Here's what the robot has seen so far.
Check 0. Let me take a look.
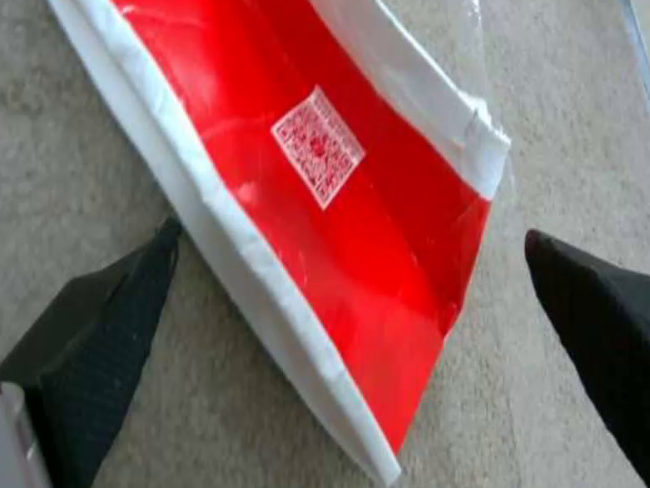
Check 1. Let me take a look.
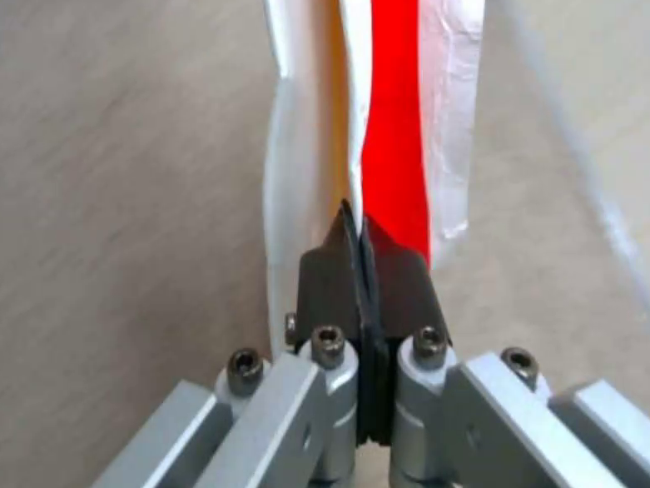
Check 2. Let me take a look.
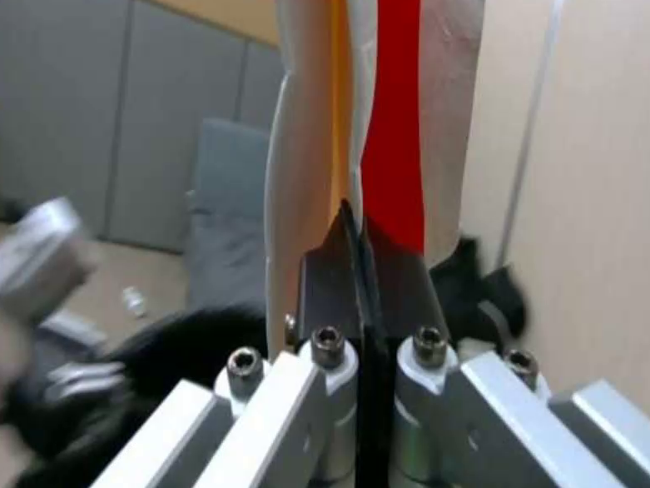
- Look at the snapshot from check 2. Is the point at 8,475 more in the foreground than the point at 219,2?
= Yes
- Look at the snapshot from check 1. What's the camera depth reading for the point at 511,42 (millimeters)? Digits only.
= 593
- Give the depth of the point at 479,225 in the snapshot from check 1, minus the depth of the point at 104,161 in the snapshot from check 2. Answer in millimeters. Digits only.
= -1567
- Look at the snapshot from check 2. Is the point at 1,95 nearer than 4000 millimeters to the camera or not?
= Yes
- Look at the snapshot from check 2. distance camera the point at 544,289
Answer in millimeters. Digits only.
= 968
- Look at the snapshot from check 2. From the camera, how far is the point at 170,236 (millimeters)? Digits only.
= 2126
